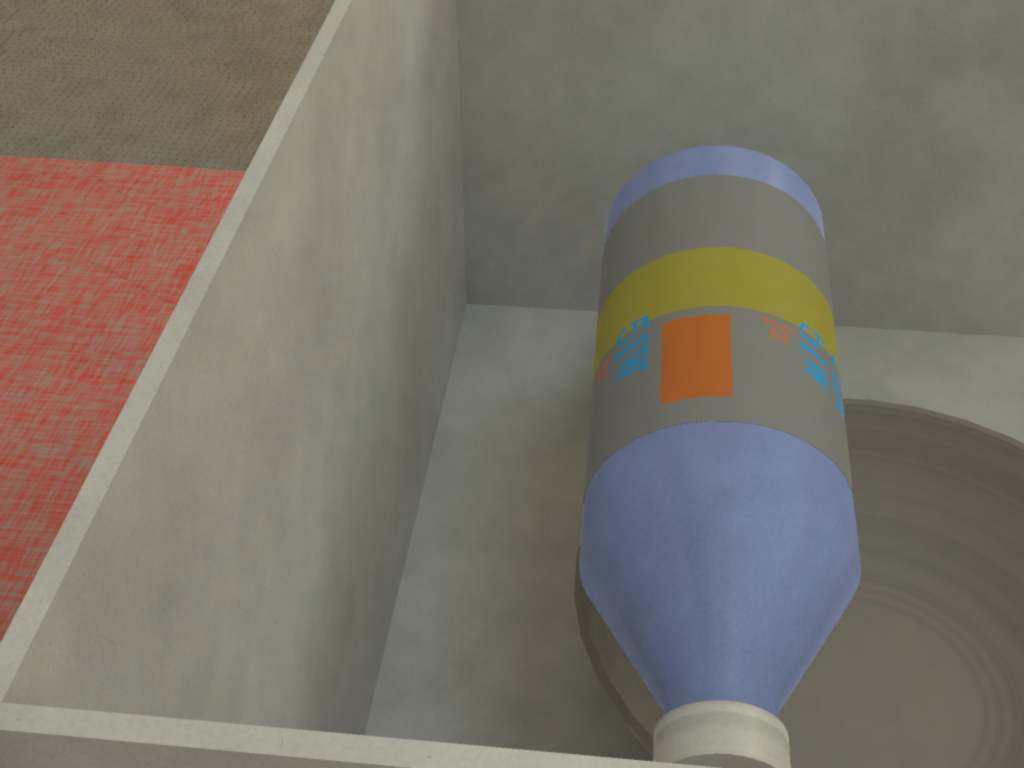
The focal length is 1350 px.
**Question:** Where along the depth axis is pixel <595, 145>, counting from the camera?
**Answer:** roughly 55.5 cm

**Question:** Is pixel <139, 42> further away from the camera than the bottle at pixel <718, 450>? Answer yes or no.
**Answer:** yes

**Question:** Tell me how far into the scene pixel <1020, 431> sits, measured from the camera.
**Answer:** roughly 54.3 cm

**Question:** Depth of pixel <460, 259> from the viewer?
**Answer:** roughly 58.3 cm

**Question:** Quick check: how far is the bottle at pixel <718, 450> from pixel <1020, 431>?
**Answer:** roughly 27.3 cm

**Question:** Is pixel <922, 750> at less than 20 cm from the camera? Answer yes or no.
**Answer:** no

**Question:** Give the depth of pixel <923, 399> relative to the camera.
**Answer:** roughly 55.9 cm

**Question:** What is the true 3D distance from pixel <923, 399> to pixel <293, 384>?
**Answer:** roughly 33.0 cm

